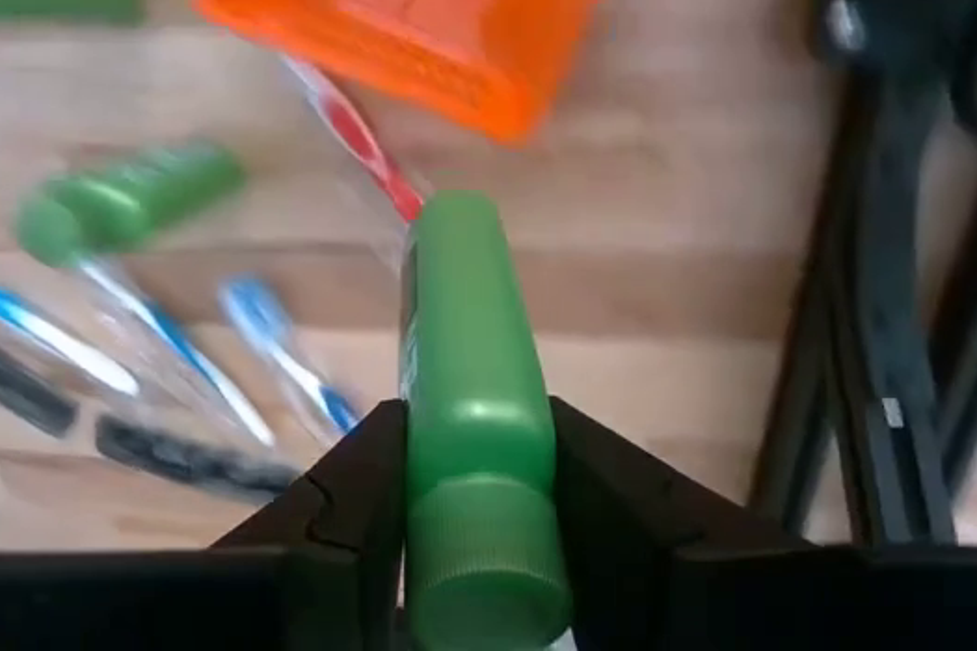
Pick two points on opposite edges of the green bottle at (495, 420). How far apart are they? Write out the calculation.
Physical size ≈ 2.1 cm
Edges: (411, 423), (552, 419)
Size in pixels = √((552 − 411)² + (423 − 419)²) = 141 px
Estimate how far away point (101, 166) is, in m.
0.271
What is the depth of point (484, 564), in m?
0.074
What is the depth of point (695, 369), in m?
0.269
